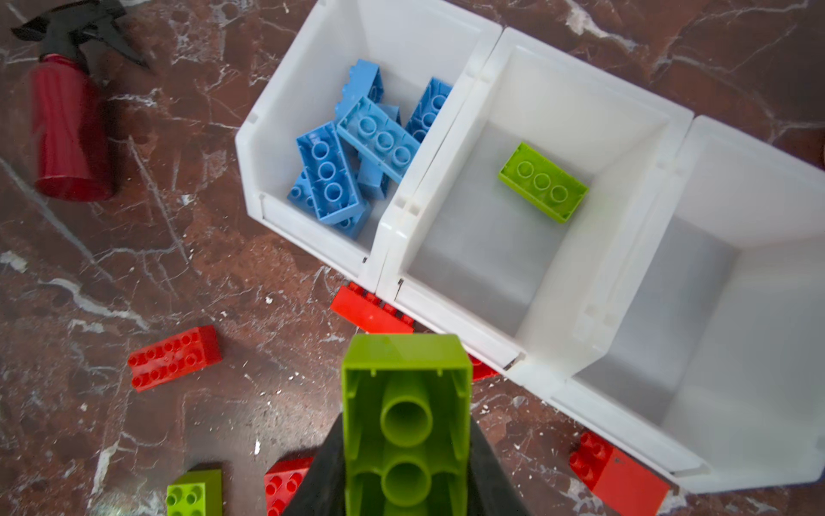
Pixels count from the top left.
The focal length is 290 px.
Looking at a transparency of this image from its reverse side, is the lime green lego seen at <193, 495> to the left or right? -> right
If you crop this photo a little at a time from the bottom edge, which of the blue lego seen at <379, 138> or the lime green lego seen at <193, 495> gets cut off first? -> the lime green lego
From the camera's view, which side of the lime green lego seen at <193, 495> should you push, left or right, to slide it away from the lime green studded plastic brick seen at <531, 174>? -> right
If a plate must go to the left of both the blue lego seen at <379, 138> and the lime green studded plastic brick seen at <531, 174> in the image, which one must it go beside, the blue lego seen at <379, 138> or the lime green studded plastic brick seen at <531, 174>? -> the blue lego
